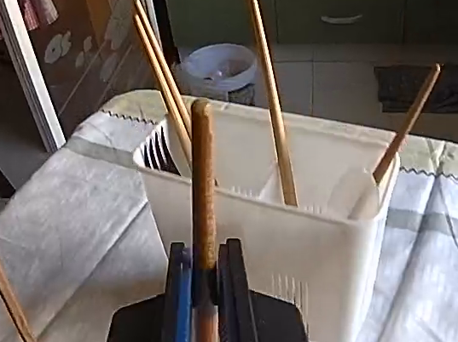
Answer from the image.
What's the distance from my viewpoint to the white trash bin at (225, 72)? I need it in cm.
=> 177 centimetres
